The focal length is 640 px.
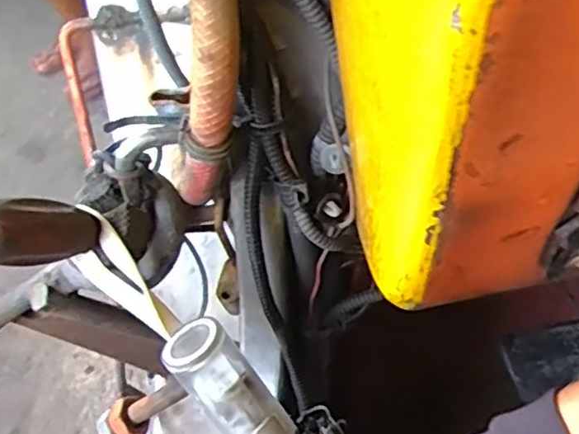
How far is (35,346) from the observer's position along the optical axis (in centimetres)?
141.3

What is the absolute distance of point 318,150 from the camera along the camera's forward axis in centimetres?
30.2

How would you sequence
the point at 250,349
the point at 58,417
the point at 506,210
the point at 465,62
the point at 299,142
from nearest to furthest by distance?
the point at 465,62
the point at 506,210
the point at 299,142
the point at 250,349
the point at 58,417

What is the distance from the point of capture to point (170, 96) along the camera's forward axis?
31.1cm

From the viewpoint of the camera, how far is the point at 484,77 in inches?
4.99

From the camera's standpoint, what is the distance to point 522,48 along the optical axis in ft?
0.399

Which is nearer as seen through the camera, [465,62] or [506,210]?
[465,62]

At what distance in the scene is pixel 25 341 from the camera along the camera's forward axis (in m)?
1.406

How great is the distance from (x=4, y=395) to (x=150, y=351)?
3.458ft

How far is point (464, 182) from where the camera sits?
157mm

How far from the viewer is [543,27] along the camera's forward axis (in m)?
0.118

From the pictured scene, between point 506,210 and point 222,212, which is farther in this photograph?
point 222,212

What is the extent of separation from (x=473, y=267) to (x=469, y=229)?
0.028 meters

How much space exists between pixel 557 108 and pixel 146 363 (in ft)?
1.287

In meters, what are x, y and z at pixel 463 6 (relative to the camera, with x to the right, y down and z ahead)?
(0.032, -0.038, 0.114)

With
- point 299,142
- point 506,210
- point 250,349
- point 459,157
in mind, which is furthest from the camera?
point 250,349

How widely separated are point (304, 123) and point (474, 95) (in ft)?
0.567

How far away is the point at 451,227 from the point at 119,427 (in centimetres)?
40.0

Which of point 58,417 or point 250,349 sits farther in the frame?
point 58,417

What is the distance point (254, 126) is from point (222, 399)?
5.16 inches

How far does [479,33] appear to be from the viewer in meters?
0.118

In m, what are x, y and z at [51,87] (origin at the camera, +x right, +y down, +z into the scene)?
(-0.767, -0.420, 2.089)

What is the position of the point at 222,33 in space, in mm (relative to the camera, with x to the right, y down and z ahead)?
(-25, -68, 236)
